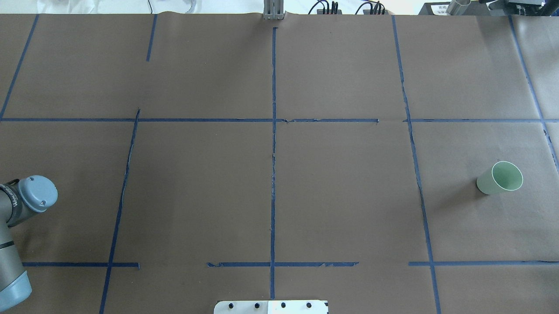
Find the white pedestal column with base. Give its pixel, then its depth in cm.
(248, 306), 71.0 cm
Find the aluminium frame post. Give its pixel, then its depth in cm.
(273, 9), 98.9 cm
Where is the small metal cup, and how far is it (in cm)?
(454, 8), 107.7 cm
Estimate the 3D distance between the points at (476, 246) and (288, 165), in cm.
52.4
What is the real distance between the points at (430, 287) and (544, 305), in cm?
27.3
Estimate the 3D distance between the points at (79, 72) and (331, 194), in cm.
85.2
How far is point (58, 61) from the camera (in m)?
0.971
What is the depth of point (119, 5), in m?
1.196
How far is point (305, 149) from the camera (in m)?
0.866
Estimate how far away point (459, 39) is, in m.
1.015
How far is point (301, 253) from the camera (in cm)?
76.6
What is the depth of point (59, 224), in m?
0.787
